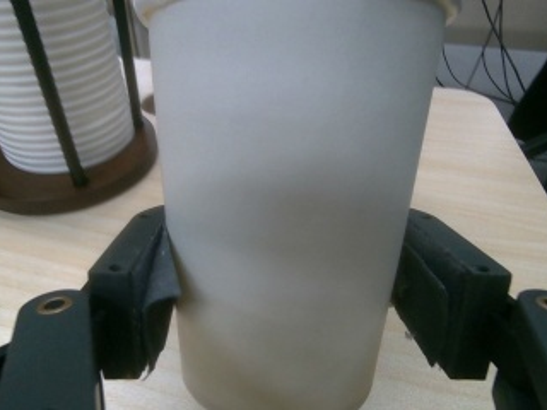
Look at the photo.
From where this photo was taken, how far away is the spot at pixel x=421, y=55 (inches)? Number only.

2.4

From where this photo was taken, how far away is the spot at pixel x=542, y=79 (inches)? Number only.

39.4

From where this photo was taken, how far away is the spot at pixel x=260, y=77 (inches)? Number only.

2.2

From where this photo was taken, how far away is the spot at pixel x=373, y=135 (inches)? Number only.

2.4

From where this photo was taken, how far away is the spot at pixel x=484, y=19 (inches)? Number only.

52.4

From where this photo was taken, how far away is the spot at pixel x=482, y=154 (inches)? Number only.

9.2

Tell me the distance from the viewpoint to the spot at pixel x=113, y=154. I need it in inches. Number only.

8.2

